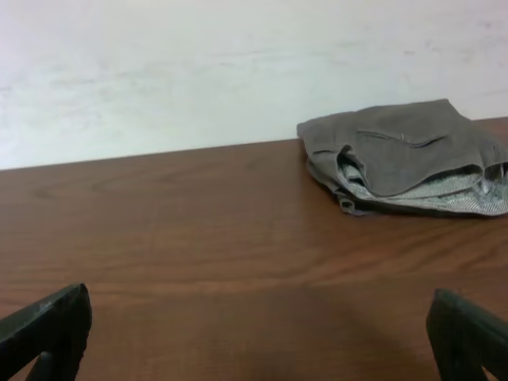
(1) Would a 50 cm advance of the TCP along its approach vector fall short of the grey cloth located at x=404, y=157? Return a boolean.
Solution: False
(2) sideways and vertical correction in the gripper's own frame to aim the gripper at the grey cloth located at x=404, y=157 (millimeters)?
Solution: 183 mm right, 73 mm down.
